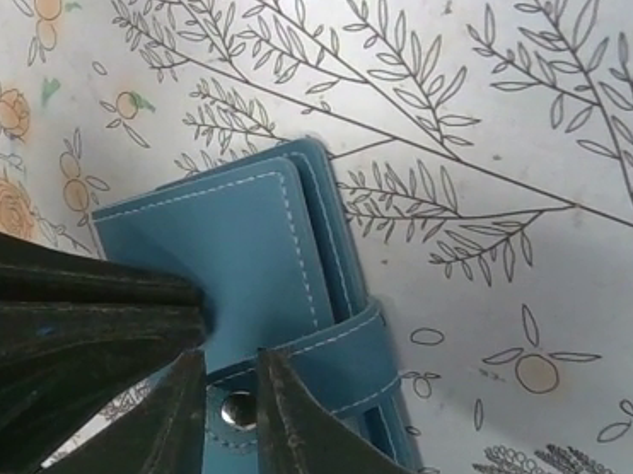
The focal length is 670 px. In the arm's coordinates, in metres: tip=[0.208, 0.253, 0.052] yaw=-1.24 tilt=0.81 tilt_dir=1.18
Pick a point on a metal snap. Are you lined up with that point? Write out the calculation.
Metal snap: pixel (238, 410)
Where the gripper would land if lowered straight down: (285, 331)
Gap right in the picture ~ -0.008 m
Gap up in the picture ~ -0.021 m
Picture right, in the arm's axes = (cos(yaw), sin(yaw)) = (cos(-1.24), sin(-1.24)) = (0.325, -0.946)
Picture up, in the arm's axes = (-sin(yaw), cos(yaw)) = (0.946, 0.325)
Move = gap right * picture right + gap up * picture up = -0.008 * (0.325, -0.946) + (-0.021) * (0.946, 0.325) = (-0.022, 0.001) m
New position = tip + move = (0.208, 0.253) + (-0.022, 0.001) = (0.186, 0.254) m
Distance to move = sqrt((-0.022)**2 + 0.001**2) = 0.022 m
Lined up (within 0.02 m)? 0.022 >= 0.02, so no
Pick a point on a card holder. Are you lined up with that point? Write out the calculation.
Card holder: pixel (253, 227)
Where the gripper would land if lowered straight down: (285, 331)
Gap right in the picture ~ -0.011 m
Gap up in the picture ~ 0.025 m
Picture right, in the arm's axes = (cos(yaw), sin(yaw)) = (cos(-1.24), sin(-1.24)) = (0.325, -0.946)
Picture up, in the arm's axes = (-sin(yaw), cos(yaw)) = (0.946, 0.325)
Move = gap right * picture right + gap up * picture up = -0.011 * (0.325, -0.946) + 0.025 * (0.946, 0.325) = (0.020, 0.019) m
New position = tip + move = (0.208, 0.253) + (0.020, 0.019) = (0.228, 0.272) m
Distance to move = sqrt(0.020**2 + 0.019**2) = 0.028 m
Lined up (within 0.02 m)? 0.028 >= 0.02, so no
